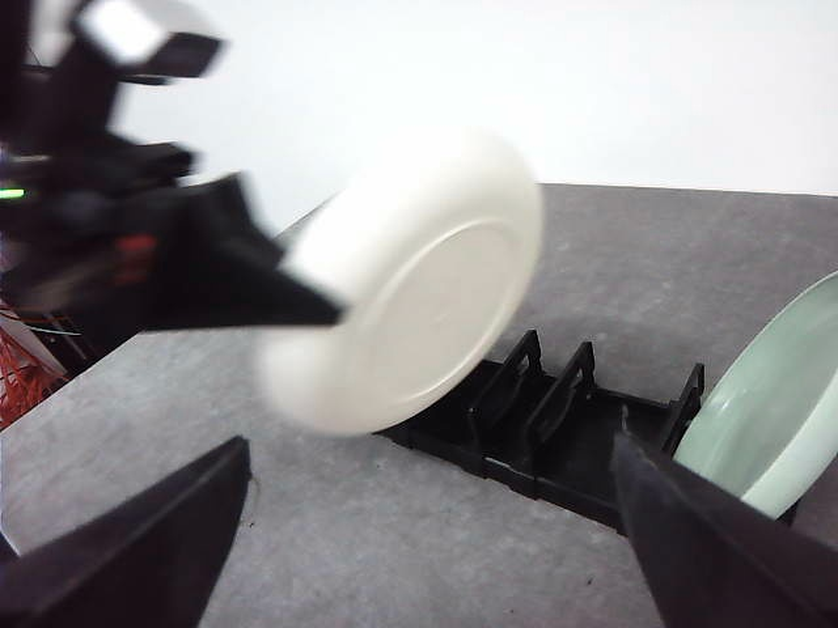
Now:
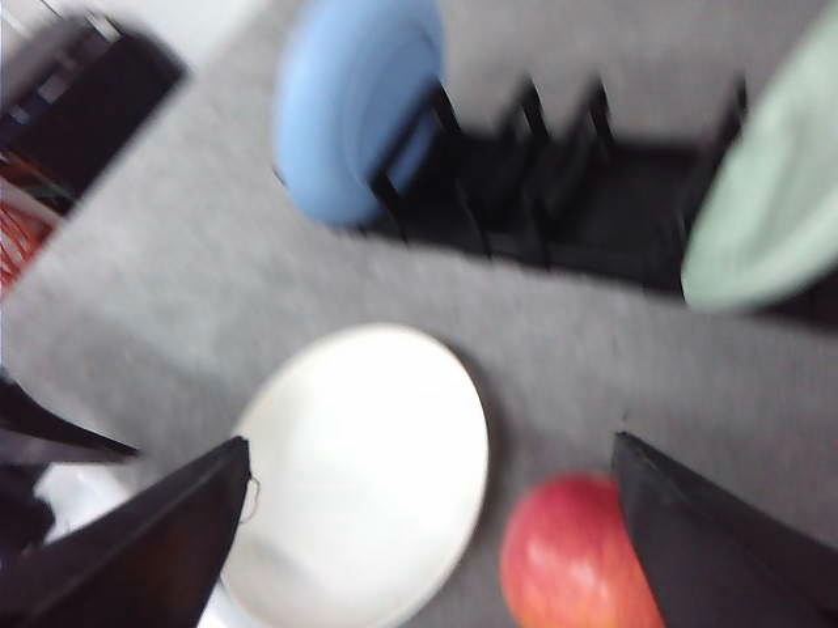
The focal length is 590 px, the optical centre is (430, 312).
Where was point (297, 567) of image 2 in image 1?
out of view
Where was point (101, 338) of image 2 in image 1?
[94, 485]
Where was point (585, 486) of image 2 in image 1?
out of view
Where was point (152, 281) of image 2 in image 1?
[160, 439]
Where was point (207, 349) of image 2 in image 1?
hidden
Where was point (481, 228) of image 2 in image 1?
[481, 446]
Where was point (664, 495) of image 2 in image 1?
on the gripper
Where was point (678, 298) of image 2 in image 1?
hidden
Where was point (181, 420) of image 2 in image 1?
hidden
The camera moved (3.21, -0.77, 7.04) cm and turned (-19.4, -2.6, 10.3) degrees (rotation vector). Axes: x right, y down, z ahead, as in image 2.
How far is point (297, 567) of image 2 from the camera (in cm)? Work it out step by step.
Same point in image 1: out of view, so can't triangulate
Depth ≈ 37.6 cm
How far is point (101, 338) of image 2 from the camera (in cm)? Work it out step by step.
Same point in image 1: (94, 485)
Lens distortion: small
With the camera's turn undone = (94, 485) rotated by (19.4, 2.6, -10.3) degrees = (161, 330)
Parallax in x = 161 - 101 = 60 px
Pixels from centre = 161 - 430 = -269 px
Depth = (focal length · move right - pixels from centre · move ahead) / parallax = (590 · 3.21 - (-269) · 7.04) / 60 = (1893.9 - (-1893.76)) / 60 = 3787.66 / 60 = 63.1 cm
